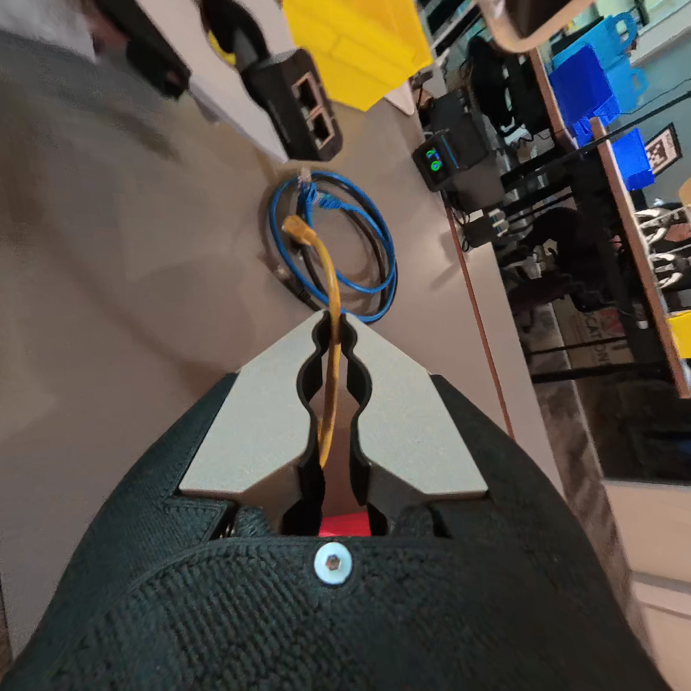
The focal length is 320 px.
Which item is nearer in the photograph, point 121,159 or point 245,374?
point 245,374

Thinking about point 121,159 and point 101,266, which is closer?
point 101,266

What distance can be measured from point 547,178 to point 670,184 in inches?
63.41

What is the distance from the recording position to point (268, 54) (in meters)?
0.18

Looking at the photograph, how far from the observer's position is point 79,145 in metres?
0.20

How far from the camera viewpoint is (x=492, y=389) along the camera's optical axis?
540 mm

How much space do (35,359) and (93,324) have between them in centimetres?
3.3

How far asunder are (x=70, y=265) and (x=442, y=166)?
0.51m

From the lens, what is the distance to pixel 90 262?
193 mm

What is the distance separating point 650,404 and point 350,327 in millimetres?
4197

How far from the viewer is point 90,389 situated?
0.18m

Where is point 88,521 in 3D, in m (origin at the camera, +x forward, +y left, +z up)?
(0.168, 0.138, -0.095)

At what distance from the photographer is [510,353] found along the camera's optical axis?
24.59 inches

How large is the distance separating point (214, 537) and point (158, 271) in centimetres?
21.4

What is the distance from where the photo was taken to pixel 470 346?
1.706ft

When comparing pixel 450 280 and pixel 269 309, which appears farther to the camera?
pixel 450 280

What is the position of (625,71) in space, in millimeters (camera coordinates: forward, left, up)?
(1570, -1361, 1334)

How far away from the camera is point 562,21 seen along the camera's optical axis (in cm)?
41.9

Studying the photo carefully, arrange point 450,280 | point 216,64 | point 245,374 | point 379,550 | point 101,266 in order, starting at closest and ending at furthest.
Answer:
1. point 379,550
2. point 245,374
3. point 216,64
4. point 101,266
5. point 450,280

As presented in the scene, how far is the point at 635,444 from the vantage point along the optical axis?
127.39 inches

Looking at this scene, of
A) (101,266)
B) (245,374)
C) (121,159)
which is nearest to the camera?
(245,374)

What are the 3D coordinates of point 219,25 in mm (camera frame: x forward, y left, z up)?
(188, 76, 194)

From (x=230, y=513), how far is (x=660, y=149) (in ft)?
9.61
